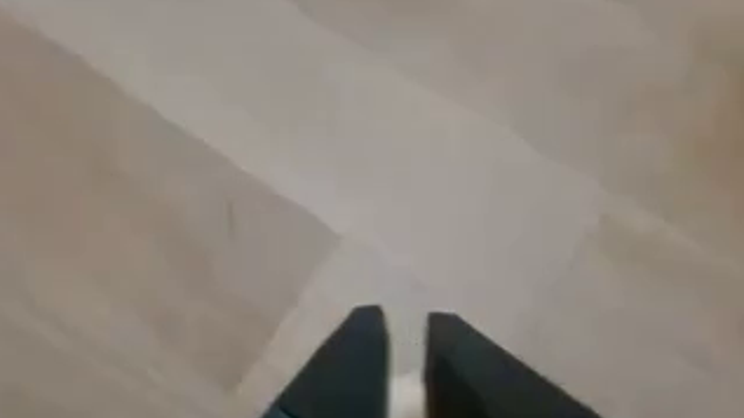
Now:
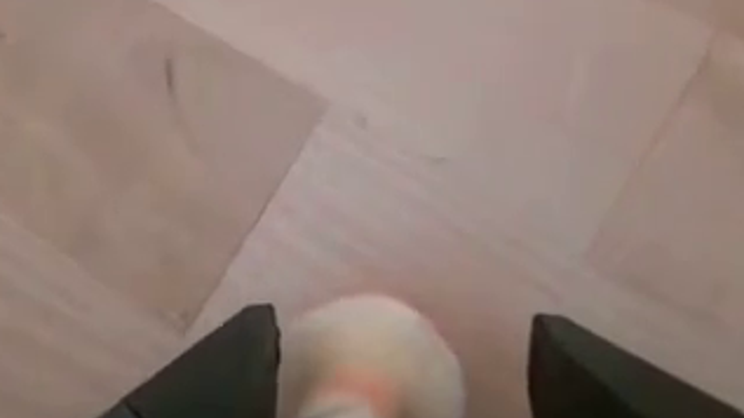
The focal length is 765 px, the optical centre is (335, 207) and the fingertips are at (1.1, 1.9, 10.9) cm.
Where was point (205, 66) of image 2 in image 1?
[256, 208]
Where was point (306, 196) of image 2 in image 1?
[319, 300]
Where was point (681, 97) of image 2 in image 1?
[585, 240]
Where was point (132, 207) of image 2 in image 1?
[200, 304]
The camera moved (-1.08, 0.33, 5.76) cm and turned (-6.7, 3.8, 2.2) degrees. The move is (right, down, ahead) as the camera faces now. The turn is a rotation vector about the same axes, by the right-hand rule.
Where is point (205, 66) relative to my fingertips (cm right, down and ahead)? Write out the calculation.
Same point in image 1: (256, 208)
Lens distortion: small
Without the rotation = (256, 208) rotated by (6.7, -3.8, -2.2) degrees = (202, 122)
Parallax in y = 122 − 66 = 56 px
Pixels from centre = 122 − 207 = -85 px
Depth = (focal length × move down − pixels from centre × move ahead) / parallax = (765 × 0.33 − (-85) × 5.76) / 56 = (252.45 − (-489.6)) / 56 = 742.05 / 56 = 13.3 cm
Right of the camera = (x − centre x) × depth / focal length = (205 − 335) × 13.3 / 765 = -2.3 cm
Down from the camera = (y − centre y) × depth / focal length = (66 − 207) × 13.3 / 765 = -2.5 cm
Offset = (right, down, depth) − fingertips = (-2.3, -2.5, 13.3) − (1.1, 1.9, 10.9) = (-3.4, -4.4, 2.4) cm
Between the fingers? no
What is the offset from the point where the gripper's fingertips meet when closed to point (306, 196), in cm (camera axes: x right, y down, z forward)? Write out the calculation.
Same point in image 1: (319, 300)
Lens distortion: small
Without the rotation = (319, 300) rotated by (6.7, -3.8, -2.2) degrees = (270, 212)
Parallax in x = 270 − 306 = -36 px
Pixels from centre = 270 − 335 = -65 px
Depth = (focal length × move right − pixels from centre × move ahead) / parallax = (765 × (-1.08) − (-65) × 5.76) / (-36) = (-826.2 − (-374.4)) / (-36) = -451.8 / (-36) = 12.6 cm
Right of the camera = (x − centre x) × depth / focal length = (306 − 335) × 12.6 / 765 = -0.5 cm
Down from the camera = (y − centre y) × depth / focal length = (196 − 207) × 12.6 / 765 = -0.2 cm
Offset = (right, down, depth) − fingertips = (-0.5, -0.2, 12.6) − (1.1, 1.9, 10.9) = (-1.6, -2.1, 1.7) cm
Between the fingers? no
